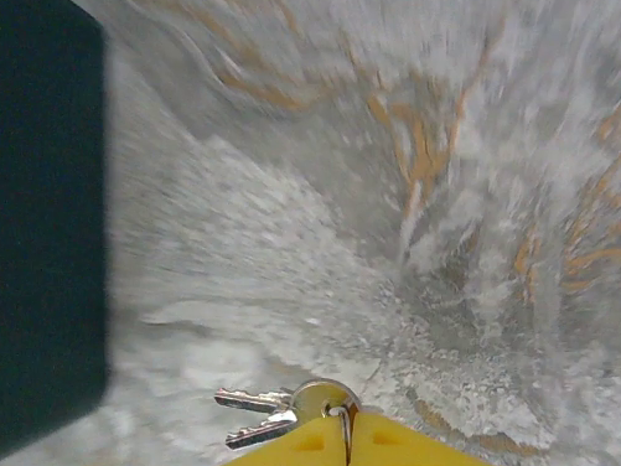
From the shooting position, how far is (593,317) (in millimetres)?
120

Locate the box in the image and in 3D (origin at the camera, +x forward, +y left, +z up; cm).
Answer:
(19, 210), at (11.9, 6.9, 0.5)

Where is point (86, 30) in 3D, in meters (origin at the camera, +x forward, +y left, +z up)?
(0.143, 0.063, 0.057)

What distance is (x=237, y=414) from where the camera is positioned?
141mm

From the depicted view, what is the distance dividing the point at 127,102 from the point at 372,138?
7.5 centimetres

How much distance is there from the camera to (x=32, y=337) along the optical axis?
122 millimetres

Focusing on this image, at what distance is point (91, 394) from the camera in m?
0.144

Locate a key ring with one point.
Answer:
(322, 398)

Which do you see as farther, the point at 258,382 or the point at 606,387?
the point at 258,382

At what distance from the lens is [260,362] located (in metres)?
0.140

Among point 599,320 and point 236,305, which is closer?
point 599,320

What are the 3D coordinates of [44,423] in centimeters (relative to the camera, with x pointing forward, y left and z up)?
(12.5, 6.8, -4.9)

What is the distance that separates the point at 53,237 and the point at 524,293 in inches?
4.89

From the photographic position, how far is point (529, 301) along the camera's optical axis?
123 millimetres

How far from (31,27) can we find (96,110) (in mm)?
28

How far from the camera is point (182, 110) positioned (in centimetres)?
14.6

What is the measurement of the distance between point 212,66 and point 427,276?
8.6 centimetres

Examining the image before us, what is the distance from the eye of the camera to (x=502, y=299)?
12.5cm
